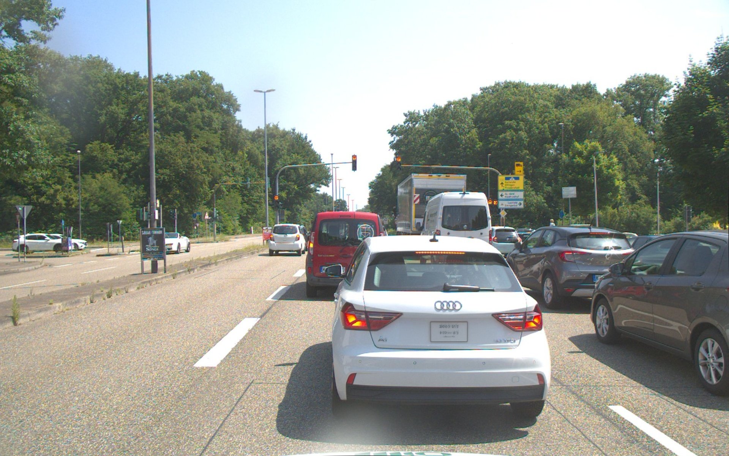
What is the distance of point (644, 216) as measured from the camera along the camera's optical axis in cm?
7875

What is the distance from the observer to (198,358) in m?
7.05

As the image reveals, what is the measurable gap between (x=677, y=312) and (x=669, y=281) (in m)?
0.40

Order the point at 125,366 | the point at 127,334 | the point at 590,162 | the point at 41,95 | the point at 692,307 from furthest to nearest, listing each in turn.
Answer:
the point at 590,162, the point at 41,95, the point at 127,334, the point at 125,366, the point at 692,307

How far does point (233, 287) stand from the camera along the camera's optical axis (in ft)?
49.5

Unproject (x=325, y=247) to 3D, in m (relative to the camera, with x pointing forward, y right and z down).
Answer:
(12.67, -0.93, 0.47)

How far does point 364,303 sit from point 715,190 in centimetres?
2453

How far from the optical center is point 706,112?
78.1 ft

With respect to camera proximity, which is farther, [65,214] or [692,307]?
[65,214]

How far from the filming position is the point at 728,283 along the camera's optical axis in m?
5.84

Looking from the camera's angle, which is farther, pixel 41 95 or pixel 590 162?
pixel 590 162

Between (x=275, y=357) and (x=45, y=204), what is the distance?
73787mm

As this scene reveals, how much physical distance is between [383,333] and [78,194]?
80293 mm

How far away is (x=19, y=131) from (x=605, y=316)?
3399 cm

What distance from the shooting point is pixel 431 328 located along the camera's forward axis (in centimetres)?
444

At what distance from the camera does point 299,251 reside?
99.6ft

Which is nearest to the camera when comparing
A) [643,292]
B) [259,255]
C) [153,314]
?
[643,292]

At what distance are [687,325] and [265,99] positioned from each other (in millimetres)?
38480

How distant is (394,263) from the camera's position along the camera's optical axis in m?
4.66

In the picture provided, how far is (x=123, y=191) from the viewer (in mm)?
74237

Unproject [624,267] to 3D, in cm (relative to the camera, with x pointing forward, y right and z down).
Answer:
(778, 322, 52)

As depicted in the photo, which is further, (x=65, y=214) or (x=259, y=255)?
(x=65, y=214)

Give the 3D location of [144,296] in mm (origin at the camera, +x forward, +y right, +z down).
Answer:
(12819, -4727, 1450)
